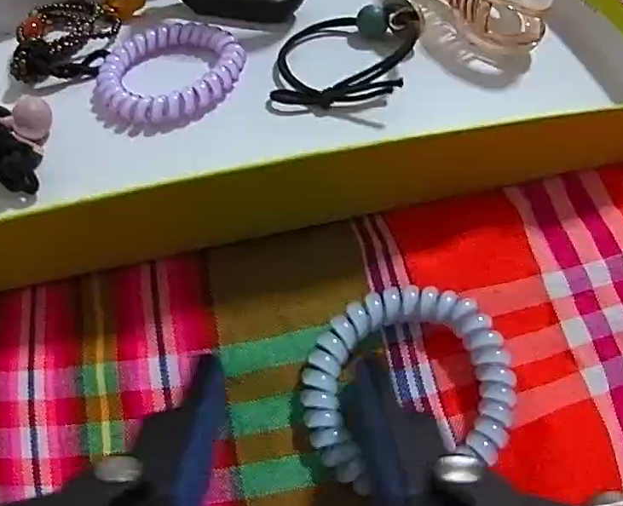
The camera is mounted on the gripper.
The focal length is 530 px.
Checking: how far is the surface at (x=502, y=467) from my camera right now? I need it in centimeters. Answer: I'd say 11.5 centimeters.
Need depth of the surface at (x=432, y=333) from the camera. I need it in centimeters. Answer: Roughly 13.4 centimeters.
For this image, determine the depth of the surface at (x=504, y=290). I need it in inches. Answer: It's roughly 5.6 inches from the lens.
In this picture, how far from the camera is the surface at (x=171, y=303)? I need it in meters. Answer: The camera is 0.135 meters from the surface at (x=171, y=303).
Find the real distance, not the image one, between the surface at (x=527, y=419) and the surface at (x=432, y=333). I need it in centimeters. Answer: 3.4 centimeters or so.
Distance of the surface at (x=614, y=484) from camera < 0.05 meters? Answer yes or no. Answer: no
